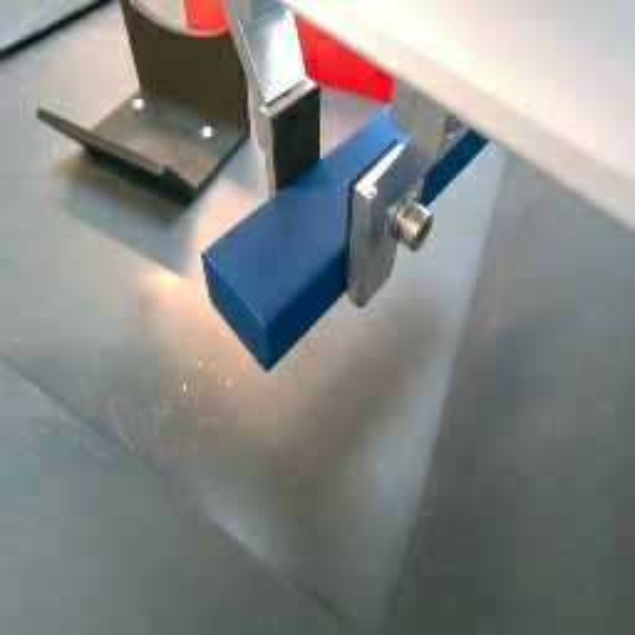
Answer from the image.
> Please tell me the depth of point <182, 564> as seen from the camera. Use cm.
14.4 cm
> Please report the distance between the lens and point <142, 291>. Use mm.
250 mm
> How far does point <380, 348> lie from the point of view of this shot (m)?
0.230 m
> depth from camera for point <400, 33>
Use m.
0.067 m
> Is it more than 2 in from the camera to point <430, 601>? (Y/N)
Y
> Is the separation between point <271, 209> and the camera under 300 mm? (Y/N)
Y
